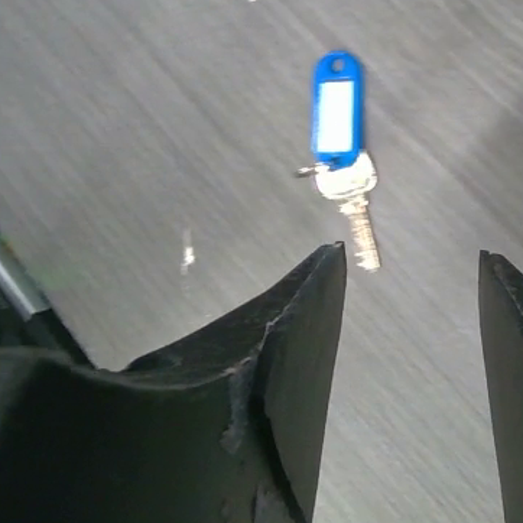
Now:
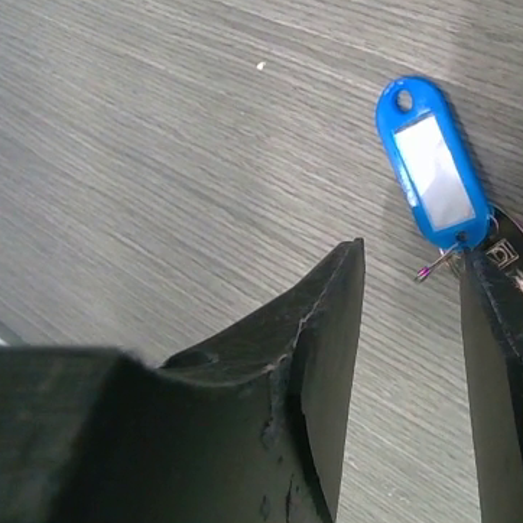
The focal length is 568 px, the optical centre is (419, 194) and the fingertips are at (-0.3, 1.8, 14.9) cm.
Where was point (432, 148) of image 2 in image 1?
[342, 101]
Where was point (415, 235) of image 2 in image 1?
[306, 149]
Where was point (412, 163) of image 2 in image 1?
[324, 106]
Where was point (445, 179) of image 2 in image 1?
[341, 124]
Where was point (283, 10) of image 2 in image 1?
out of view
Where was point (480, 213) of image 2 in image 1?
[354, 150]
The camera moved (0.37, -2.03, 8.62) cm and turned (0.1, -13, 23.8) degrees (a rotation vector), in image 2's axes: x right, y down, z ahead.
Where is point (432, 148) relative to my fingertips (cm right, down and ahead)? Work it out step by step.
Match in image 1: (342, 101)
Lens distortion: small
Corrected for the turn = (342, 101) rotated by (-0.1, 13, -23.8) degrees = (437, 115)
Shift in y = 115 − 148 = -33 px
Pixels from centre = 115 − 194 = -79 px
Depth = (focal length × move down − pixels from centre × move ahead) / shift = (568 × (-2.03) − (-79) × 8.62) / (-33) = (-1153.04 − (-680.98)) / (-33) = -472.06 / (-33) = 14.3 cm
Right of the camera = (x − centre x) × depth / focal length = (432 − 419) × 14.3 / 568 = 0.3 cm
Down from the camera = (y − centre y) × depth / focal length = (148 − 194) × 14.3 / 568 = -1.2 cm
From the fingertips = (right, down, depth) − fingertips = (0.3, -1.2, 14.3) − (-0.3, 1.8, 14.9) = (0.6, -3.0, -0.6) cm
Between the fingers? no
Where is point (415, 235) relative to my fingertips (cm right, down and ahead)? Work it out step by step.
Match in image 1: (306, 149)
Lens distortion: small
Corrected for the turn = (306, 149) rotated by (-0.1, 13, -23.8) degrees = (425, 173)
Shift in y = 173 − 235 = -62 px
Pixels from centre = 173 − 194 = -21 px
Depth = (focal length × move down − pixels from centre × move ahead) / shift = (568 × (-2.03) − (-21) × 8.62) / (-62) = (-1153.04 − (-181.02)) / (-62) = -972.02 / (-62) = 15.7 cm
Right of the camera = (x − centre x) × depth / focal length = (415 − 419) × 15.7 / 568 = -0.1 cm
Down from the camera = (y − centre y) × depth / focal length = (235 − 194) × 15.7 / 568 = 1.1 cm
From the fingertips = (right, down, depth) − fingertips = (-0.1, 1.1, 15.7) − (-0.3, 1.8, 14.9) = (0.2, -0.7, 0.8) cm
Between the fingers? maybe
